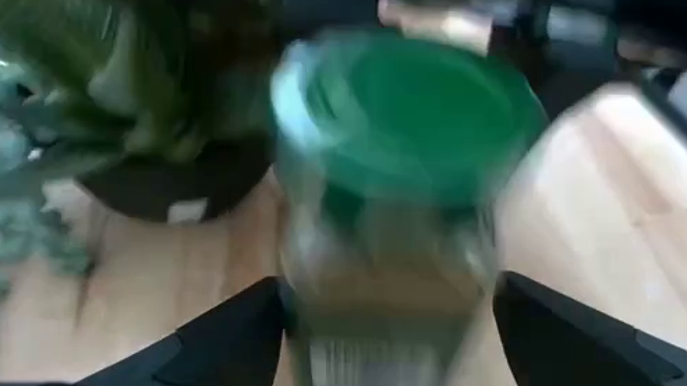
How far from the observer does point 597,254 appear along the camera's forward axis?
0.610 feet

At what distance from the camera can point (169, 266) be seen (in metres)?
0.18

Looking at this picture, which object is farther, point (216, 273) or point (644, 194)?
point (644, 194)

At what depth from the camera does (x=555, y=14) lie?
117 mm

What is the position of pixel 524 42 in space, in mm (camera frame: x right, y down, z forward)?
(48, -40, 120)

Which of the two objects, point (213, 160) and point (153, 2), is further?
point (213, 160)

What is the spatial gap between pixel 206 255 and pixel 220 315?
0.11 metres

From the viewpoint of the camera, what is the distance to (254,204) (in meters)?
0.20

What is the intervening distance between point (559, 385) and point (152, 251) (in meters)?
0.16

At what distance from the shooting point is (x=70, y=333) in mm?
157

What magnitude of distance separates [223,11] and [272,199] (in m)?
0.09

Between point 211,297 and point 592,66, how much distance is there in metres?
0.14

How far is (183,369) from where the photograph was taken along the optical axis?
60 mm

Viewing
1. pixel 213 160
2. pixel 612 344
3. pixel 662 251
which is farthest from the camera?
pixel 662 251

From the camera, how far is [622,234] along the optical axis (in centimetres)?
19.4

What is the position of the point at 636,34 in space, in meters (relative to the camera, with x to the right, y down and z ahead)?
(0.079, -0.043, 0.120)

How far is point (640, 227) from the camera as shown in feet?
0.65
